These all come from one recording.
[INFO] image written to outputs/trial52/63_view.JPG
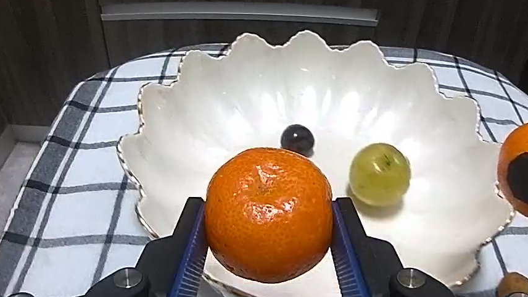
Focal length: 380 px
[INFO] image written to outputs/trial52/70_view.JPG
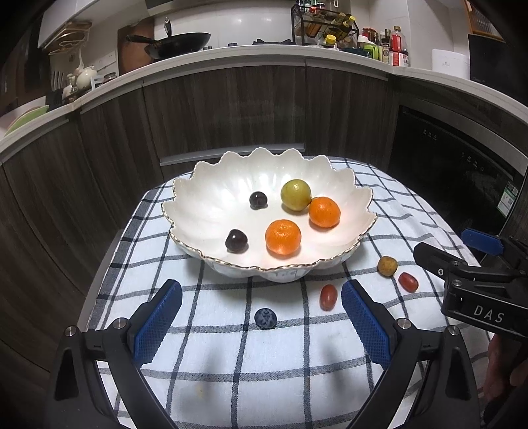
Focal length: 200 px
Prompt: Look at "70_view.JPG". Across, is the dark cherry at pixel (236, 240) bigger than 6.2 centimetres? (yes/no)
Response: No

